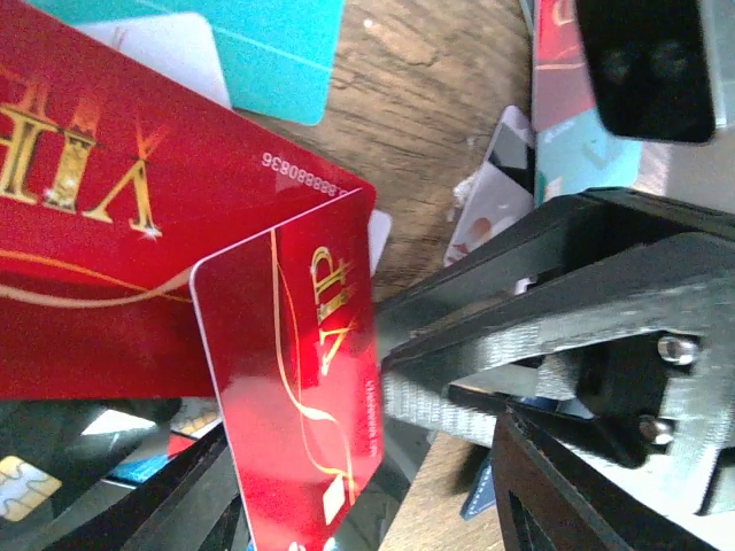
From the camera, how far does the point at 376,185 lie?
0.113 metres

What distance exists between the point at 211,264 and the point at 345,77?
0.168 ft

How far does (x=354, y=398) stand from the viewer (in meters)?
0.116

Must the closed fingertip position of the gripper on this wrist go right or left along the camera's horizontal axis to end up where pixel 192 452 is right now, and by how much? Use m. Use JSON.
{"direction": "left", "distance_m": 0.031}

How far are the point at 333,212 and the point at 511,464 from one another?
0.210 feet

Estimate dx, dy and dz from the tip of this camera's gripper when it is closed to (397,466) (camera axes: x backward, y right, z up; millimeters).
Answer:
(-64, 9, -32)

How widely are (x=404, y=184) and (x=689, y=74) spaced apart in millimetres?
70

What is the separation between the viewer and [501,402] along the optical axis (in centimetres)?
10.8

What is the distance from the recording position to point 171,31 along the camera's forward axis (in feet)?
0.239

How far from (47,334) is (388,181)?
7.9 centimetres

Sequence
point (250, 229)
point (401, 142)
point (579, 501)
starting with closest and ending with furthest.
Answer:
point (579, 501), point (250, 229), point (401, 142)

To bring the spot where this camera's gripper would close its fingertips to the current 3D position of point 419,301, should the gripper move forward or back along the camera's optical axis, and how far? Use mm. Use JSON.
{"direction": "forward", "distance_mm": 30}

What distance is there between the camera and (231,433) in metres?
0.082

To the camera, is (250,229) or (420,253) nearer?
(250,229)

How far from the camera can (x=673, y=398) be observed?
0.318 ft

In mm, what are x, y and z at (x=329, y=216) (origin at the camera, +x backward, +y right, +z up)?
(-99, -9, 14)

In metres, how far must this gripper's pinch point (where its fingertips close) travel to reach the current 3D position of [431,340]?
0.026

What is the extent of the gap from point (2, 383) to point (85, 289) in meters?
0.018

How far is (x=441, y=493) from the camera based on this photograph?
19.3 cm

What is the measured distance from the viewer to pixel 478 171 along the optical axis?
5.37 inches

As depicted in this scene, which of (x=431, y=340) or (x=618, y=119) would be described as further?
(x=618, y=119)

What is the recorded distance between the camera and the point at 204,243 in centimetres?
8.2

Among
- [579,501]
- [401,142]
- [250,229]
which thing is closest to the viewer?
[579,501]

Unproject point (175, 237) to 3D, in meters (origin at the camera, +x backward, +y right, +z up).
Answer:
(-0.078, -0.034, 0.007)

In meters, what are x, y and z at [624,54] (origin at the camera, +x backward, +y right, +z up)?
(-0.116, 0.066, 0.059)

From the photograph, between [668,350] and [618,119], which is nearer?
[668,350]

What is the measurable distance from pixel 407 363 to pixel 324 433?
27mm
